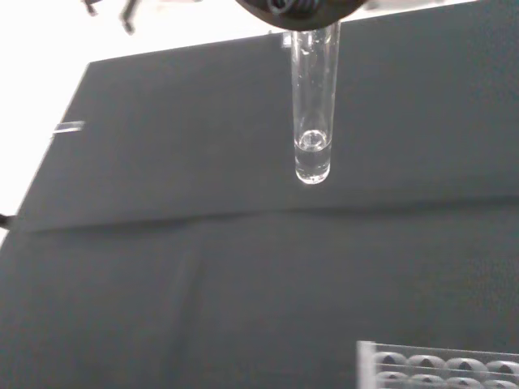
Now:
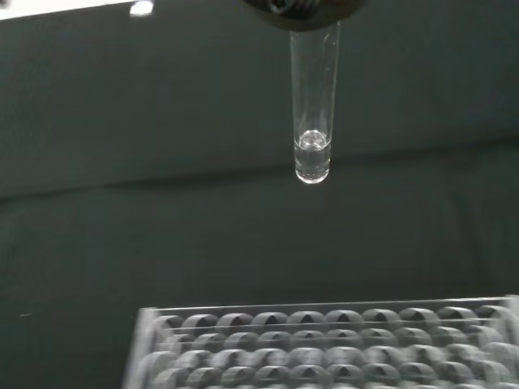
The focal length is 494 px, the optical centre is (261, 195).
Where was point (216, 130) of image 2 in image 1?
[388, 159]
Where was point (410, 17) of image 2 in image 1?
out of view
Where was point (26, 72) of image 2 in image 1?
[198, 99]
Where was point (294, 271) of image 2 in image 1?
[489, 314]
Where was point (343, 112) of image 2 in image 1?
out of view
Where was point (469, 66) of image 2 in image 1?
out of view
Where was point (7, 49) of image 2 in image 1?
[179, 77]
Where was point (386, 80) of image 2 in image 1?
out of view
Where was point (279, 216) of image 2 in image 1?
[466, 253]
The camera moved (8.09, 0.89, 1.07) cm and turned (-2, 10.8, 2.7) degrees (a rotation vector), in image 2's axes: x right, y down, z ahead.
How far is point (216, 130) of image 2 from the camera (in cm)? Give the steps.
Same point in image 1: (388, 159)
Lens distortion: small
Without the rotation = (388, 159) rotated by (2, -10.8, -2.7) degrees = (290, 139)
Parallax in x = 290 - 216 = 74 px
Pixels from centre = 290 - 261 = 29 px
Depth = (focal length * move right - pixels from centre * move ahead) / parallax = (494 * 8.09 - 29 * 1.07) / 74 = (3996.46 - 31.03) / 74 = 3965.43 / 74 = 53.6 cm
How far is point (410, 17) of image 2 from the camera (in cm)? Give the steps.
Same point in image 1: out of view, so can't triangulate
Depth by eye ≈ 61.4 cm
